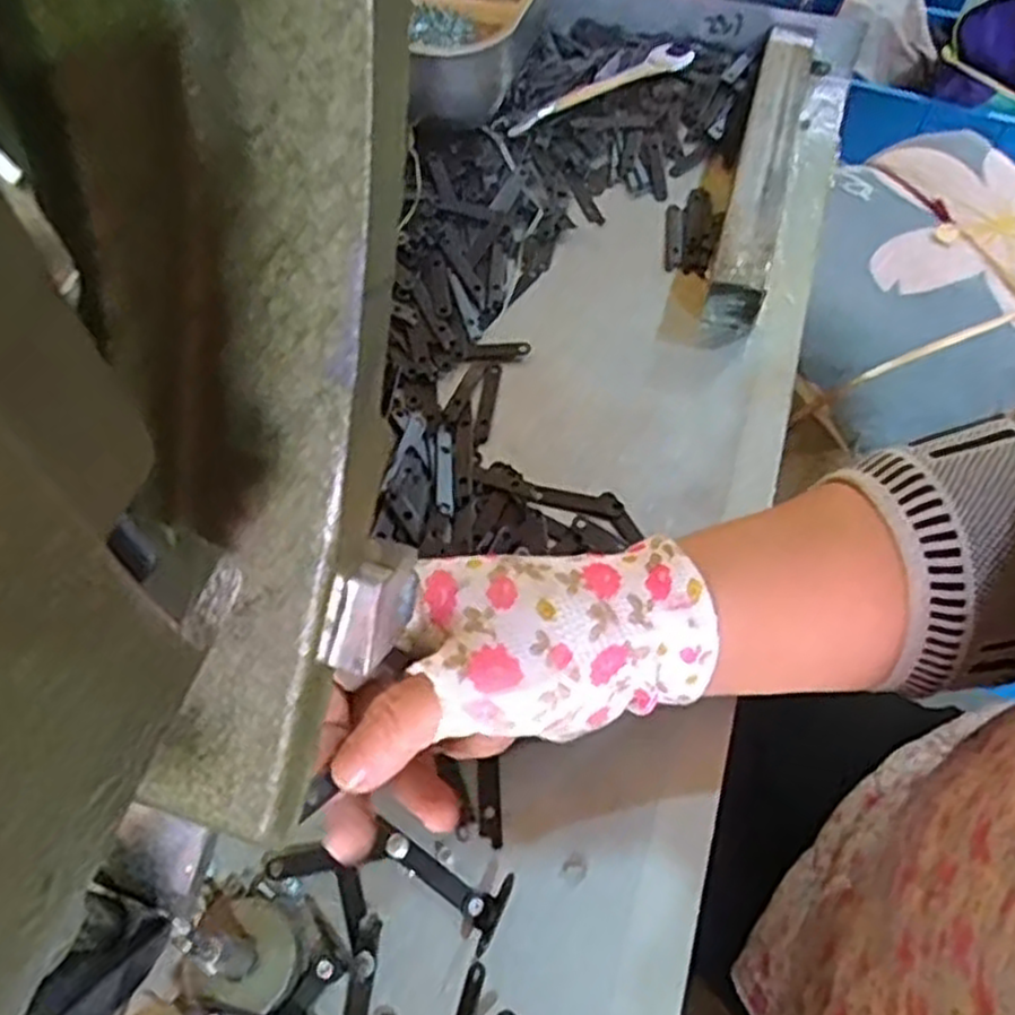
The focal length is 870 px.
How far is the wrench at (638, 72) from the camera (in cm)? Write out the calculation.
Edges: (507, 131), (695, 54)
True span across the line of sight ~ 13.0 cm
Apparent span = sqrt((695 - 507)**2 + (131 - 54)**2) = 203 px
Distance from the camera = focal length * true span / apparent span = 870 * 13.0 / 203 = 55.7 cm
